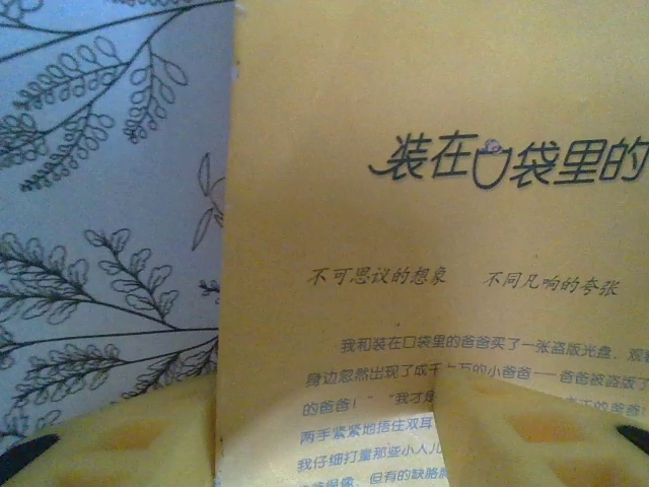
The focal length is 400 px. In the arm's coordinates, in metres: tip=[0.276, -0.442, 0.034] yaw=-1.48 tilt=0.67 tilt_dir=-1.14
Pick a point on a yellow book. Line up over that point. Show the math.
Yellow book: at (438, 180)
Where the gripper would land: (335, 388)
Error right in the picture ≈ 0.013 m
Error up in the picture ≈ 0.049 m
Picture right, in the arm's axes = (cos(yaw), sin(yaw)) = (cos(-1.48), sin(-1.48)) = (0.091, -0.996)
Picture up, in the arm's axes = (-sin(yaw), cos(yaw)) = (0.996, 0.091)
Move = error right * picture right + error up * picture up = 0.013 * (0.091, -0.996) + 0.049 * (0.996, 0.091) = (0.050, -0.008) m
Goal = tip + move = (0.276, -0.442) + (0.050, -0.008) = (0.326, -0.450) m
Distance to move = sqrt(0.050^2 + (-0.008)^2) = 0.051 m
Lined up to begin with (within 0.02 m)? 0.051 >= 0.02, so no
